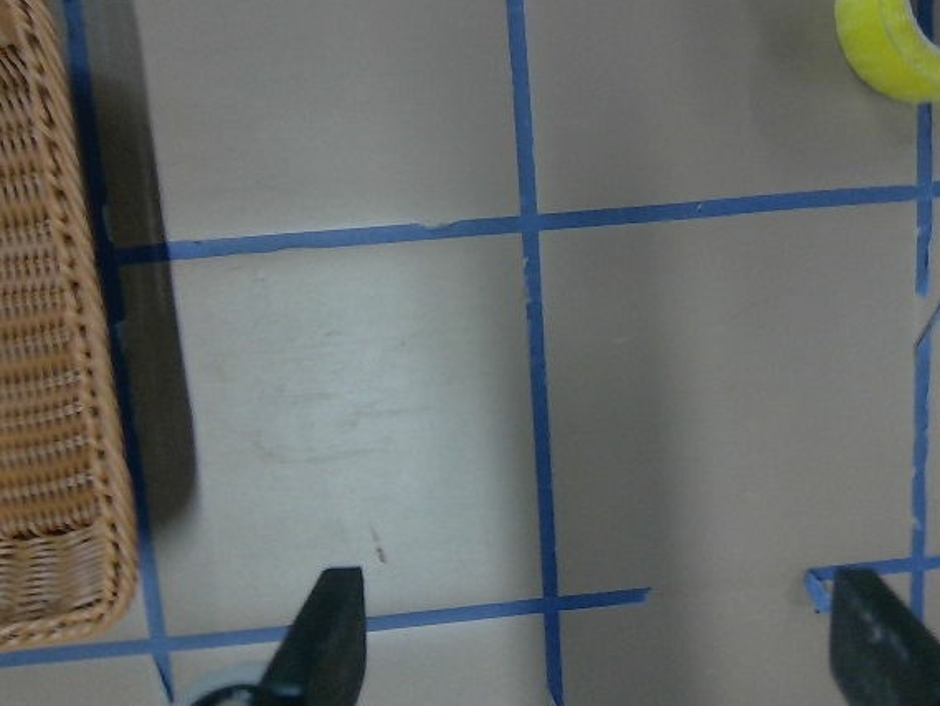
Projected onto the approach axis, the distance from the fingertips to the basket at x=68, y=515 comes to 25 centimeters.
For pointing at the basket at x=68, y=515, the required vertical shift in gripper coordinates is down.
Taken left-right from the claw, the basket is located 27 centimeters to the left.
